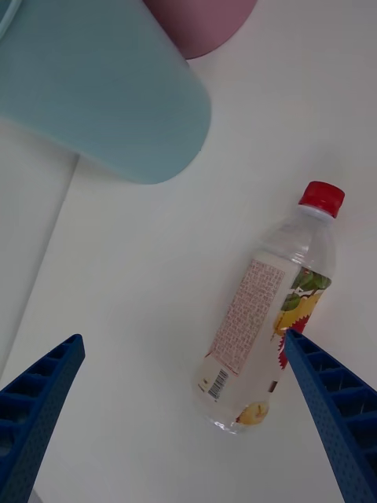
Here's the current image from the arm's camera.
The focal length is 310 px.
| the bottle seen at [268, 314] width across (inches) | 2.3 |
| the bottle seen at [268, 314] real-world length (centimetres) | 20.8 |
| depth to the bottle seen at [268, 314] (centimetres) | 23.1 |
